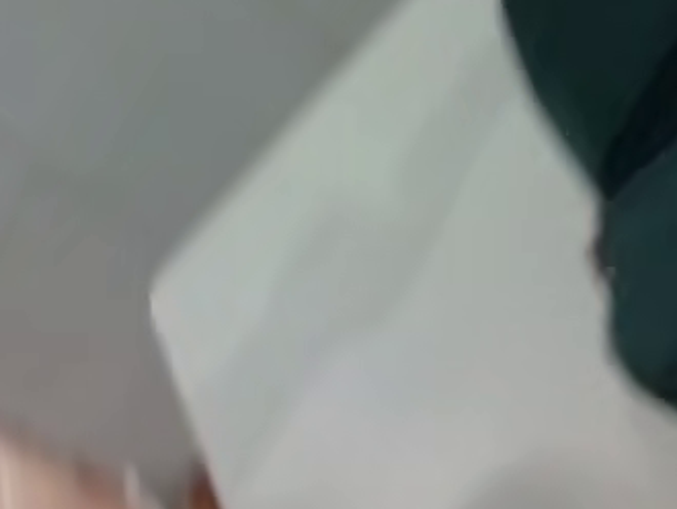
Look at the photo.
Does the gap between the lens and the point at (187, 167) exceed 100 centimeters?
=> Yes
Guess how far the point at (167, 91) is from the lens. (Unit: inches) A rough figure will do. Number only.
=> 57
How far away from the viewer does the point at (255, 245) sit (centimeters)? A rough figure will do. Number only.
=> 79
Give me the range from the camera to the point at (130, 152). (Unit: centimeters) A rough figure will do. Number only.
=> 147
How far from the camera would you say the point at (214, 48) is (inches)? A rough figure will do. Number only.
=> 56
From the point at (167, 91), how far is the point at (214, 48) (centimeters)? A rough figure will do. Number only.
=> 8
